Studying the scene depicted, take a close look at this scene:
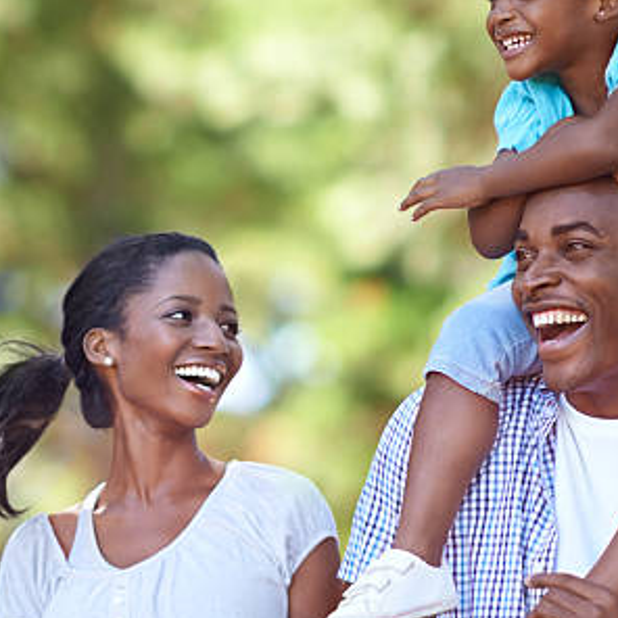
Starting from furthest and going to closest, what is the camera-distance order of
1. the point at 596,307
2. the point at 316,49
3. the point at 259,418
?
the point at 259,418, the point at 316,49, the point at 596,307

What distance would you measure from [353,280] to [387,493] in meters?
13.6

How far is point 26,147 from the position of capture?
21.3m

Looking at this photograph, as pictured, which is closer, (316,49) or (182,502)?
(182,502)

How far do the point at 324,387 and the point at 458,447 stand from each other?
13.3m

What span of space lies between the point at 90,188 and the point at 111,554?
57.8 ft

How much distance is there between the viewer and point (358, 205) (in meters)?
15.2

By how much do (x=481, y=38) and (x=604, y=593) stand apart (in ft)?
38.1

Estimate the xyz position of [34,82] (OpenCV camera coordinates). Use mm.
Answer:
(-2948, -2431, 19730)

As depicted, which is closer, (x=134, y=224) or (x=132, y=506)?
(x=132, y=506)

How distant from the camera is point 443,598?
3147 millimetres

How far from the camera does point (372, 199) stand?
15.1 m

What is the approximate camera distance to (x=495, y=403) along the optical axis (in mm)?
3335

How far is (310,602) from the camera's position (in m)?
3.59

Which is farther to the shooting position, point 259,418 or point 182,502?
point 259,418

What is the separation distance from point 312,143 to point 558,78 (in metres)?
14.8

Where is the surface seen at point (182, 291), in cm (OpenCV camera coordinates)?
(-25, -4, 373)

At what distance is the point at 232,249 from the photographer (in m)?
19.5

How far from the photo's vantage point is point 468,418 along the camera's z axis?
10.8ft

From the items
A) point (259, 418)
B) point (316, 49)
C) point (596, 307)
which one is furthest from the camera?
point (259, 418)

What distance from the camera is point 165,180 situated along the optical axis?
20644mm

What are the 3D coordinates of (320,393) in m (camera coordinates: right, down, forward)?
(0.10, 0.75, 16.52)

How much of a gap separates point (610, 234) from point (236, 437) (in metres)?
16.9
